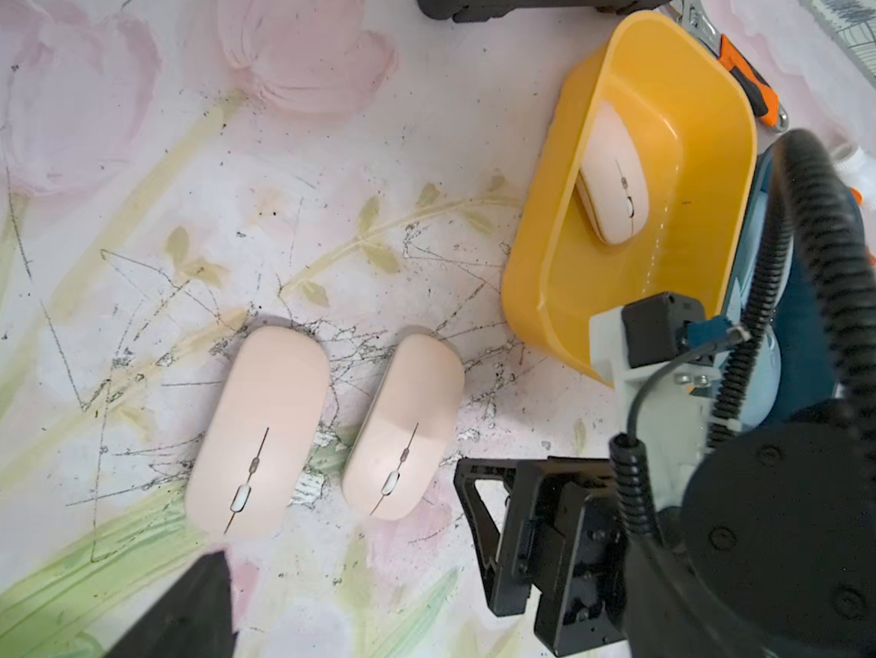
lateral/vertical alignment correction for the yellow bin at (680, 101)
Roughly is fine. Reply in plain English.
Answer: 204 millimeters to the right and 26 millimeters up.
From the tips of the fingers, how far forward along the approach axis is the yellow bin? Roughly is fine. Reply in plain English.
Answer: Around 381 millimeters forward.
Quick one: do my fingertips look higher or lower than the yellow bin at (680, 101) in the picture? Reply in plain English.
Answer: The fingertips are lower in the picture.
